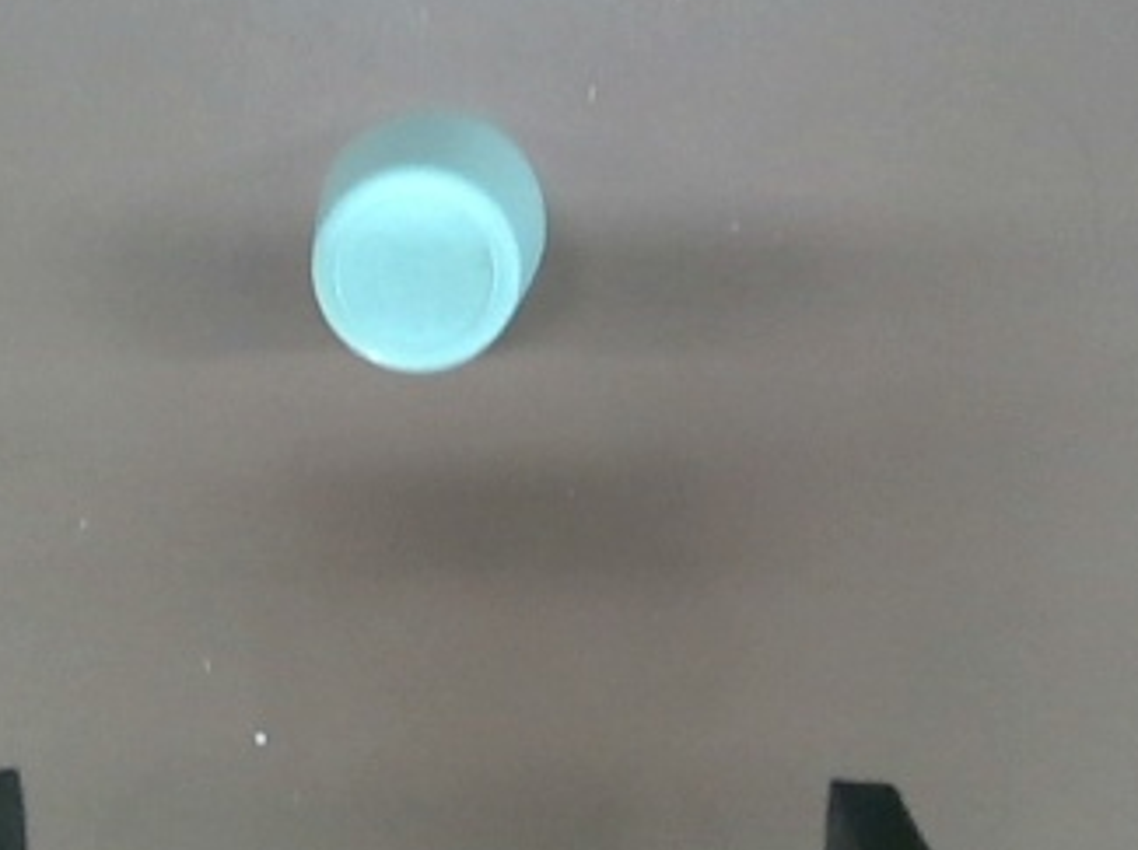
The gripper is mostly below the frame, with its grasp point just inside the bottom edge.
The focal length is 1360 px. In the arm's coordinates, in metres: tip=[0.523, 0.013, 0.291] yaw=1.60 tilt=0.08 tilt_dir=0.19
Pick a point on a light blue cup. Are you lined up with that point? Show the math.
Light blue cup: pixel (428, 225)
Spot straight below the gripper: (474, 330)
Offset right in the image: about -0.010 m
Offset up in the image: about 0.046 m
Image right, in the arm's axes = (cos(yaw), sin(yaw)) = (cos(1.60), sin(1.60)) = (-0.029, 1.000)
Image up, in the arm's axes = (-sin(yaw), cos(yaw)) = (-1.000, -0.029)
Move = offset right * image right + offset up * image up = -0.010 * (-0.029, 1.000) + 0.046 * (-1.000, -0.029) = (-0.046, -0.011) m
New position = tip + move = (0.523, 0.013) + (-0.046, -0.011) = (0.477, 0.002) m
Distance to move = sqrt((-0.046)^2 + (-0.011)^2) = 0.047 m
Lined up (within 0.02 m)? 0.047 >= 0.02, so no
